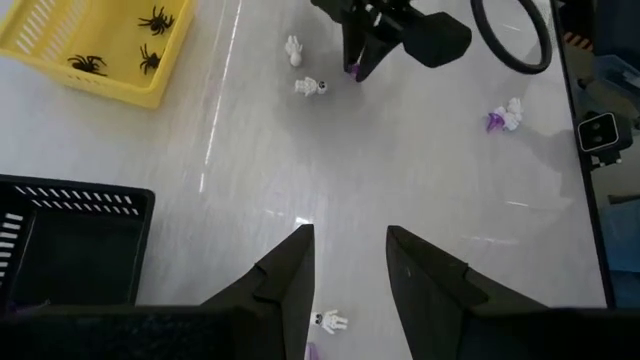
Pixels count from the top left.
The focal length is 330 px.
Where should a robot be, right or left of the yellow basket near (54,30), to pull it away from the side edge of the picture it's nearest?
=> right
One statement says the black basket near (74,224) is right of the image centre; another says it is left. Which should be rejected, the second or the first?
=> the first
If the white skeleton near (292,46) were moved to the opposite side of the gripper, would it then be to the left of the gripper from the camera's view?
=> no
